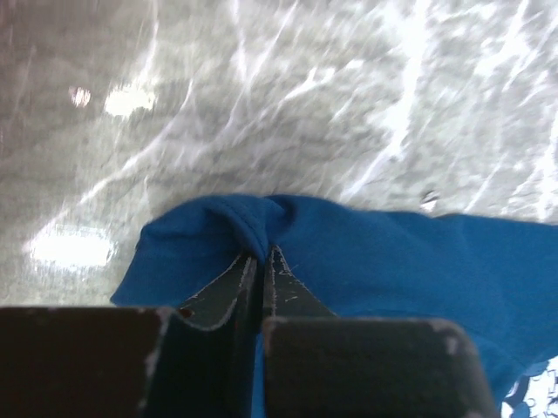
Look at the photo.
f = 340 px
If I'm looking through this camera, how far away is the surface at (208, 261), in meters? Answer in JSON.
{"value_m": 0.150}
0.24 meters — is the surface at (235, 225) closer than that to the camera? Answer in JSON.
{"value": true}
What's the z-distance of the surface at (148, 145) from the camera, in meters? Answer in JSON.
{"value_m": 0.142}
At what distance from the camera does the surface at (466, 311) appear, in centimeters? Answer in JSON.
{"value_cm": 20.0}
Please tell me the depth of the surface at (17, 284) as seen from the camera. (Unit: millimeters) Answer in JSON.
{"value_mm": 139}
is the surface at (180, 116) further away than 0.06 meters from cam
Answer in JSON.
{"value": true}
